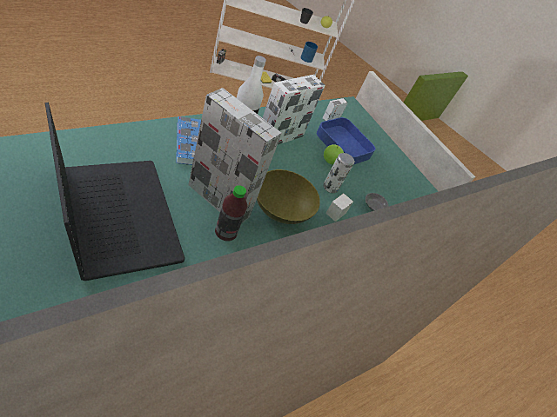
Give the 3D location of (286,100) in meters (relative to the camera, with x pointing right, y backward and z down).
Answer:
(0.025, -1.325, -0.326)

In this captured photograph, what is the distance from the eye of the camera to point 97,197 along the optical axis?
1.12 metres

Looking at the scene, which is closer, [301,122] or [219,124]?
[219,124]

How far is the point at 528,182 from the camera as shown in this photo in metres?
0.79

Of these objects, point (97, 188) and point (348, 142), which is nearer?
point (97, 188)

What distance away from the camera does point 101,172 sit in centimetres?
118.1

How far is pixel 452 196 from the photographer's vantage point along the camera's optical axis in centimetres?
65.5

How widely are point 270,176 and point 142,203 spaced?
14.82 inches

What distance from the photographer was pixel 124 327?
1.451ft

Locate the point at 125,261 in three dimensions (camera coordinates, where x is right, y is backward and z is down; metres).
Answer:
(-0.360, -1.033, 0.124)

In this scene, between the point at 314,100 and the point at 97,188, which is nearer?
the point at 97,188

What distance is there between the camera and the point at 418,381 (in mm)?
2041

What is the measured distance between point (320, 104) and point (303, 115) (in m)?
0.30

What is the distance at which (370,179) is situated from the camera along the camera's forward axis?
150.8 centimetres

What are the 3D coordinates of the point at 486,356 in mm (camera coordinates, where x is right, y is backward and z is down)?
(1049, -2243, 750)

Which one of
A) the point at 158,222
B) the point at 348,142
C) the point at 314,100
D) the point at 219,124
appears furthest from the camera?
the point at 348,142

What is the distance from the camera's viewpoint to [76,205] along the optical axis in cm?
109.1

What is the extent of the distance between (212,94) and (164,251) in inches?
15.67

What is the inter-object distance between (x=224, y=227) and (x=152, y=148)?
374mm

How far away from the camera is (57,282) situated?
37.97 inches

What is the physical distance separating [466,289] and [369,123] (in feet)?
2.31

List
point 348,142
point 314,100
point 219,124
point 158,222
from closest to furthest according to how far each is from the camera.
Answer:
point 219,124 → point 158,222 → point 314,100 → point 348,142

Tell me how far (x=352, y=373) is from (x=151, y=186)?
1132 mm
